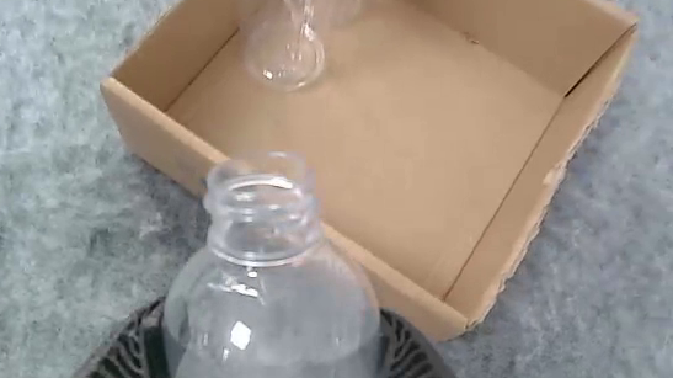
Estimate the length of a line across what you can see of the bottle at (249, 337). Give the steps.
Actual size ≈ 4.5 cm
Edge pixels: (165, 337), (378, 337)
Size in pixels = 378 − 165 = 213 px
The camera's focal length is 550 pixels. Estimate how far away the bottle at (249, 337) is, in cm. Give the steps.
Depth = focal length × actual size ÷ size in pixels = 550 × 4.5 ÷ 213 = 11.6 cm
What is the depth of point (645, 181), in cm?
27.5
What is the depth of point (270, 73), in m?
0.274
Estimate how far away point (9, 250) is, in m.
0.235
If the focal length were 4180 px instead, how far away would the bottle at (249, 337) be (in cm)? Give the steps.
Depth = focal length × actual size ÷ size in pixels = 4180 × 4.5 ÷ 213 = 88.3 cm
